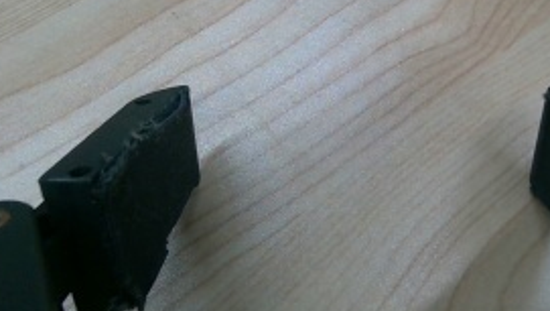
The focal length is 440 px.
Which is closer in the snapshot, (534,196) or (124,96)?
(534,196)

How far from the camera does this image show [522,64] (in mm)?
105

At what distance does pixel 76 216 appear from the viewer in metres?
0.066

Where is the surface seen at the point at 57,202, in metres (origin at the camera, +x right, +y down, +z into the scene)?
(-0.030, 0.006, 0.066)

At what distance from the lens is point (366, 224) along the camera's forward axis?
9.6cm

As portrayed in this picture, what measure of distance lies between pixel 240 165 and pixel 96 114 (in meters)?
0.039

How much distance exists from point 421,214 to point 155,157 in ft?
0.185

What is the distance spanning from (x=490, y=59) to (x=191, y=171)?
79mm

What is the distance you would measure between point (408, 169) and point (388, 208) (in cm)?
1.0

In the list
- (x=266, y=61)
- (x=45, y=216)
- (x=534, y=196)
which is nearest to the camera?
(x=45, y=216)

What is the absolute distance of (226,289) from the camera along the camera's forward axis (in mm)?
95

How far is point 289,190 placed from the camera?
0.331 feet

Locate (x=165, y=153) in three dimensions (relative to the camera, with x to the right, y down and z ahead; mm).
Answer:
(-19, -1, 80)

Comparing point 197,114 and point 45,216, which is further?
point 197,114

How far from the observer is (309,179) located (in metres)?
0.101

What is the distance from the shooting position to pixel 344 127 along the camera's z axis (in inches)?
4.12

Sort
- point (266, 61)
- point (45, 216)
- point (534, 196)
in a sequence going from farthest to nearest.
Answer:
point (266, 61) > point (534, 196) > point (45, 216)

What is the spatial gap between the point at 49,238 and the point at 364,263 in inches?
2.27

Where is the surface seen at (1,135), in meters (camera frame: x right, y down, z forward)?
(-0.065, -0.005, 0.114)

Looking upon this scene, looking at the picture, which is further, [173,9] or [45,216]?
[173,9]

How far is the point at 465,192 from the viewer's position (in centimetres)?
9.6

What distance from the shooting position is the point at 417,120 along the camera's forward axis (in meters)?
0.103

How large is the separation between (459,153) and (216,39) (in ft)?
0.225
